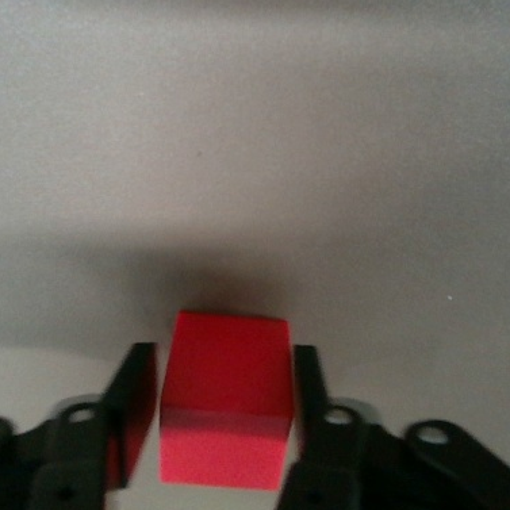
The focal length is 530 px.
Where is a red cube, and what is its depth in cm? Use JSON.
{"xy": [229, 382], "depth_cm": 13.8}
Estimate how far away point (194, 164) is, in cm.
13.3
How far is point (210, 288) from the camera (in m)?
0.153
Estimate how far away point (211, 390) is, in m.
0.135
